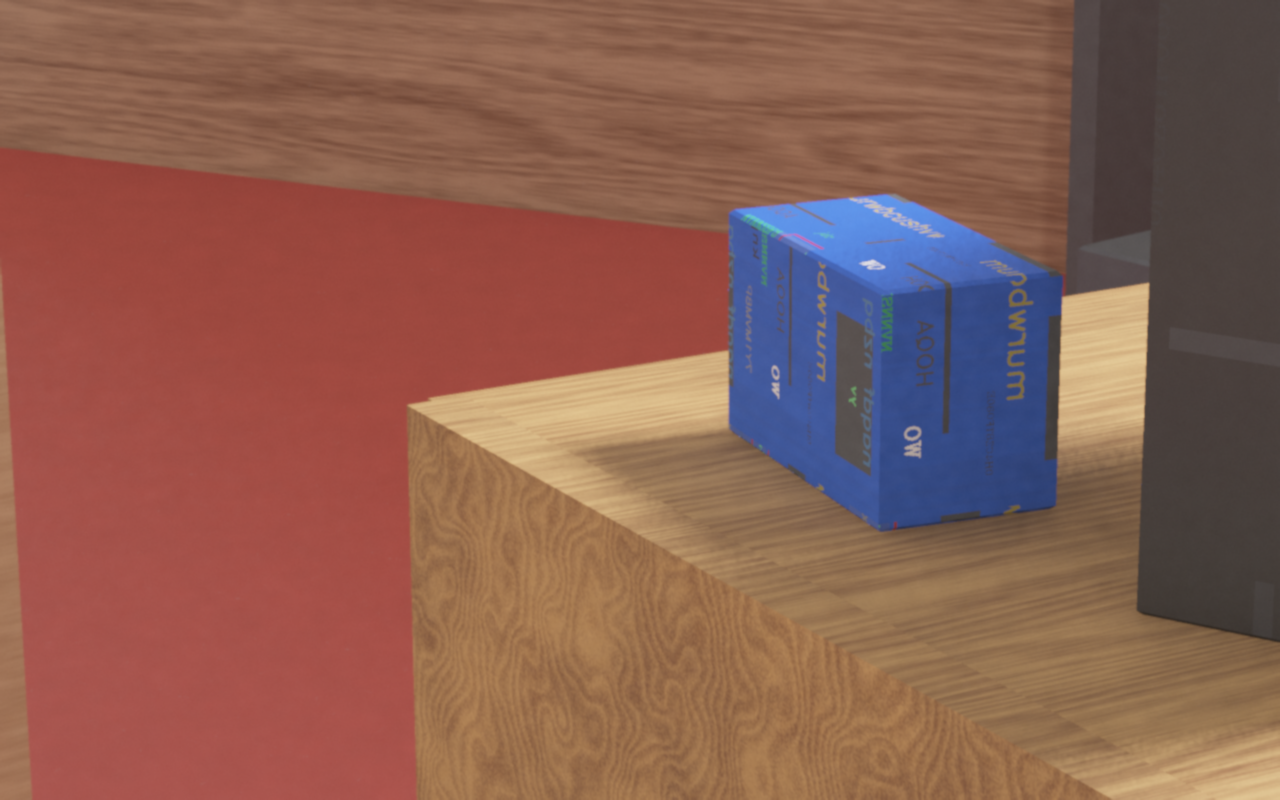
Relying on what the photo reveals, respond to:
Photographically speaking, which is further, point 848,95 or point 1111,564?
point 848,95

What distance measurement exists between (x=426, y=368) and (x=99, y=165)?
132.4cm

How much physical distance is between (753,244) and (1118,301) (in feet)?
0.487

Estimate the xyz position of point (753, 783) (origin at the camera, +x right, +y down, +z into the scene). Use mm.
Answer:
(20, 68, 609)

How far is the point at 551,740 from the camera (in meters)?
0.677

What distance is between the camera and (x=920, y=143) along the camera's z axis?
4.846m

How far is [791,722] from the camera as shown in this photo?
594 mm

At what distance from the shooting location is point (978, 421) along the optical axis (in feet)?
2.085

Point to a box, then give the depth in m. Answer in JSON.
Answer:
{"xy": [895, 360], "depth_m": 0.625}

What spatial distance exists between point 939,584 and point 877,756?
0.154 ft

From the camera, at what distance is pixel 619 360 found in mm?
4378

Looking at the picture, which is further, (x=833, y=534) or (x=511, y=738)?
(x=511, y=738)

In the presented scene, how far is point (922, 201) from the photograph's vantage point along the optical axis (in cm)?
486.7

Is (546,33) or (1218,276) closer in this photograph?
(1218,276)

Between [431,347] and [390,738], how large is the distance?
4.379 feet

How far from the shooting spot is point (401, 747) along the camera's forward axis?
10.305 ft

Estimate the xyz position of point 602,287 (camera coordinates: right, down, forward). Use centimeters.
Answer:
(-5.1, -15.4, 473.1)

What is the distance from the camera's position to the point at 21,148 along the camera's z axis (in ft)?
18.370
